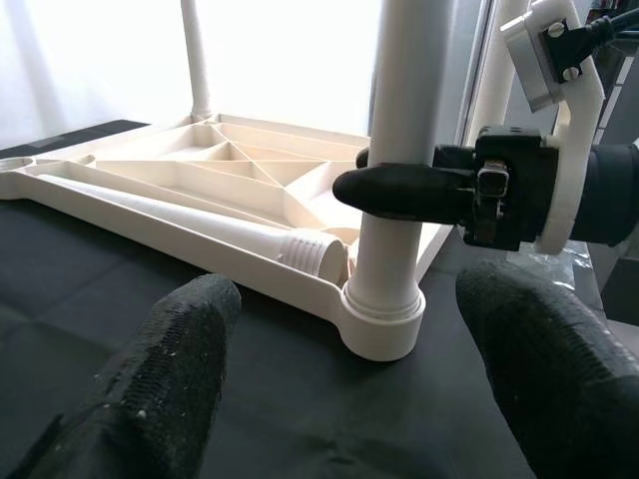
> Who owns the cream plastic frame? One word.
Unknown
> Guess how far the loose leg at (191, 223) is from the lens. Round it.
34 cm
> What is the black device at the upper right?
a robot gripper
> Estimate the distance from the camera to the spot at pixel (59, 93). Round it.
72 cm
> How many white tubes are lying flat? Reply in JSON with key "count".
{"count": 1}
